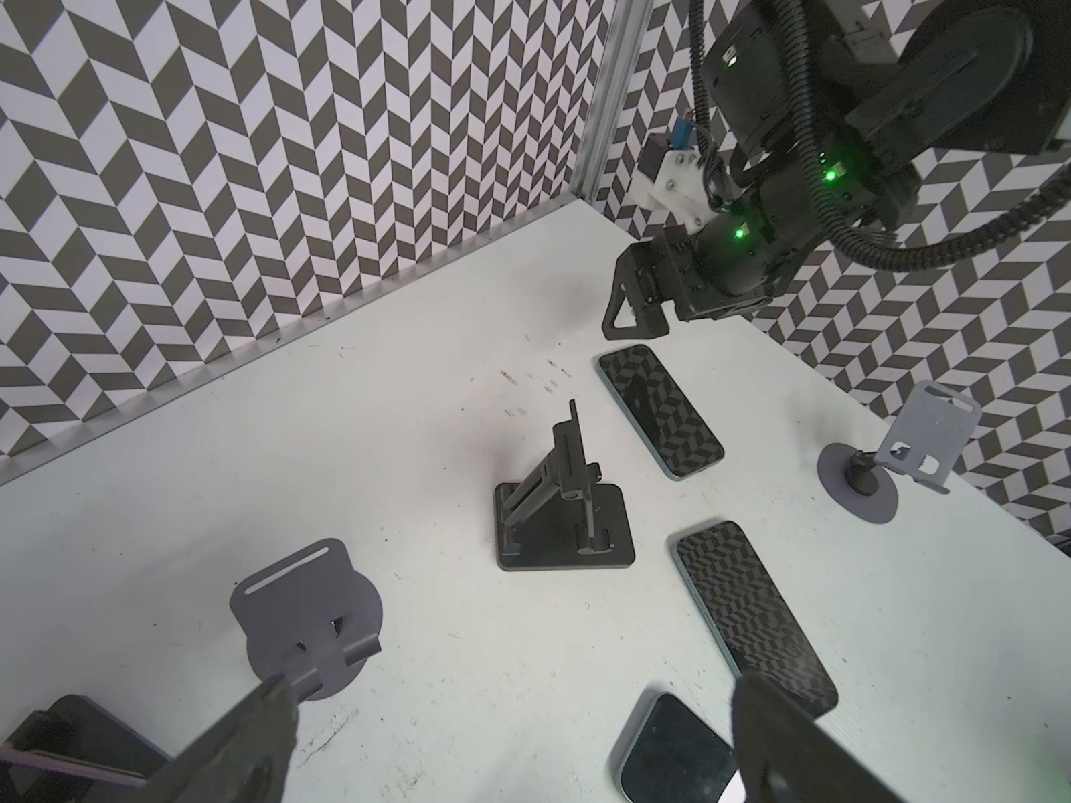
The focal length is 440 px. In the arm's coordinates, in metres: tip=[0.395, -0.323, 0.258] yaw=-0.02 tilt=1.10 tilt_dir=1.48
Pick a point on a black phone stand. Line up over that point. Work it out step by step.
Black phone stand: pixel (561, 516)
Going straight down, the gripper lands at: (454, 758)
Offset right in the image ≈ 0.082 m
Offset up in the image ≈ 0.156 m
Image right, in the arm's axes = (cos(yaw), sin(yaw)) = (cos(-0.02), sin(-0.02)) = (1.000, -0.020)
Image up, in the arm's axes = (-sin(yaw), cos(yaw)) = (0.020, 1.000)
Move = offset right × image right + offset up × image up = 0.082 × (1.000, -0.020) + 0.156 × (0.020, 1.000) = (0.085, 0.154) m
Goal = tip + move = (0.395, -0.323) + (0.085, 0.154) = (0.480, -0.169) m
Distance to move = √(0.085² + 0.154²) = 0.176 m
Already lined up (within 0.02 m)? 0.176 ≥ 0.02, so no
